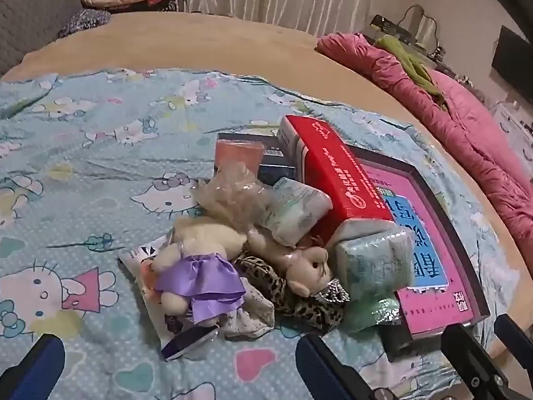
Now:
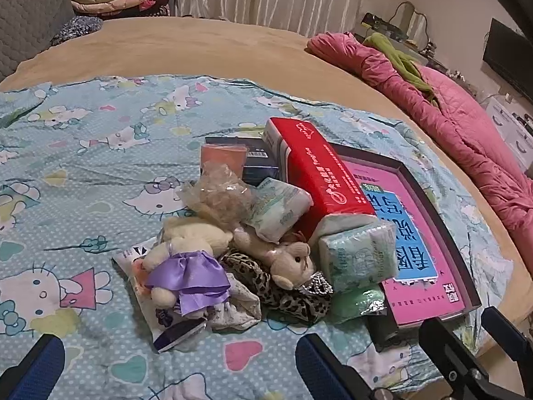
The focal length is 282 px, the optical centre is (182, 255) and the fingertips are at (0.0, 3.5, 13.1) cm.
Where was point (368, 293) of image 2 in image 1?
[384, 301]
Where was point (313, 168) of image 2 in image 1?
[331, 169]
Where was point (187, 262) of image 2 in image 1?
[200, 265]
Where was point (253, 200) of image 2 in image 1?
[269, 201]
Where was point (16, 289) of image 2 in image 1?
[15, 289]
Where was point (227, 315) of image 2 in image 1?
[240, 322]
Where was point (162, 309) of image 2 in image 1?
[172, 315]
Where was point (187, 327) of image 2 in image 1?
[197, 335]
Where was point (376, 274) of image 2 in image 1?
[393, 283]
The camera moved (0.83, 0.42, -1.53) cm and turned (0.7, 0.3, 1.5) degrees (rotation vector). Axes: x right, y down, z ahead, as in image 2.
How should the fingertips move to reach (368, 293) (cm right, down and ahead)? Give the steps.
Same point in image 1: (384, 301)
Lens distortion: too large to triangulate
Estimated depth ~ 22.6 cm
Right of the camera ~ 17.9 cm
Down from the camera ~ 3.6 cm
From the fingertips = (right, down, depth) - fingertips = (17.9, 3.6, 22.6) - (0.0, 3.5, 13.1) = (17.9, 0.1, 9.5) cm
Between the fingers? no
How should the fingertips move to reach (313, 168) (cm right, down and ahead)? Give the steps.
Same point in image 1: (331, 169)
Lens distortion: too large to triangulate
Estimated depth ~ 25.4 cm
Right of the camera ~ 13.4 cm
Down from the camera ~ -8.9 cm
From the fingertips = (right, down, depth) - fingertips = (13.4, -8.9, 25.4) - (0.0, 3.5, 13.1) = (13.4, -12.4, 12.3) cm
Between the fingers? no
